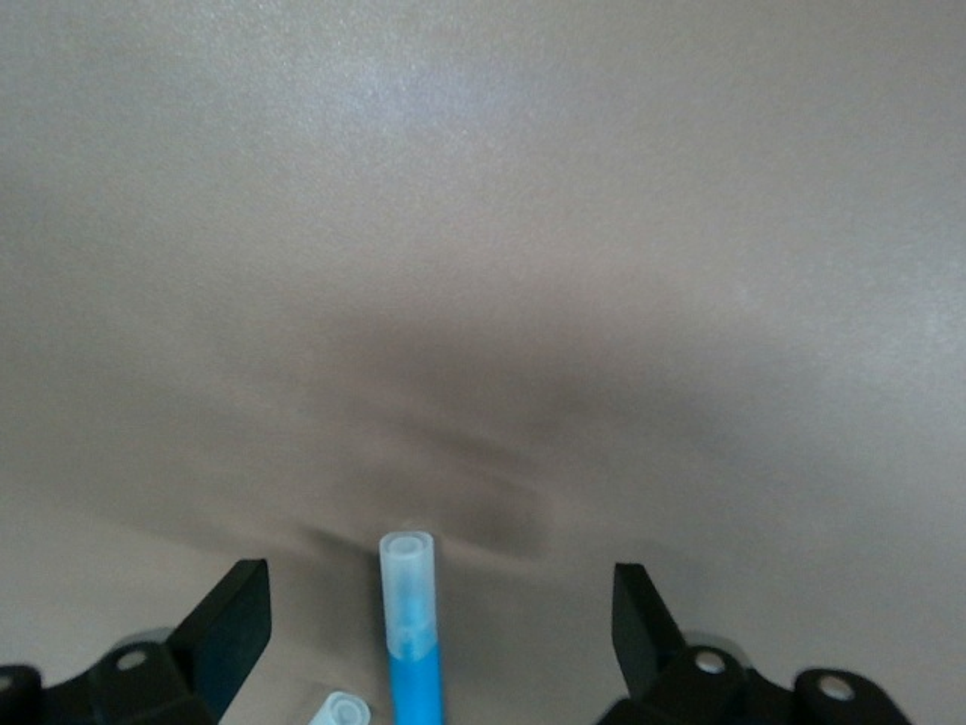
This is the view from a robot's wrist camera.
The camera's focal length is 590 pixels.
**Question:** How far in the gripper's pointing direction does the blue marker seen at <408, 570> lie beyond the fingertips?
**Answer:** Approximately 0.6 centimetres.

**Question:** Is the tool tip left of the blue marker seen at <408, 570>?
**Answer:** No

